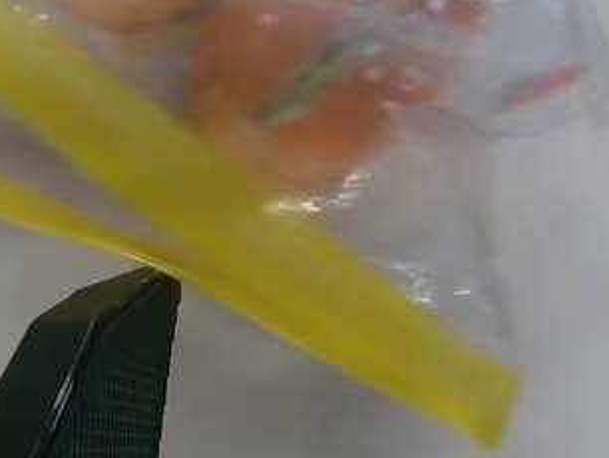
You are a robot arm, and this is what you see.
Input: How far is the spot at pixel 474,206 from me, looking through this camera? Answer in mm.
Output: Somewhere near 189 millimeters.
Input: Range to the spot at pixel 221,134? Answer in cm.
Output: 14 centimeters.
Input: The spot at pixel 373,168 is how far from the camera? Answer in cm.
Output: Estimated at 17 centimeters.
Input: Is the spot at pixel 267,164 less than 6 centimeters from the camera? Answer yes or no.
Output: no
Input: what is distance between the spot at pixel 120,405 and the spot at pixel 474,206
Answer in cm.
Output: The distance is about 13 centimeters.
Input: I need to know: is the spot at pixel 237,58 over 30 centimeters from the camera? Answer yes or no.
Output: no
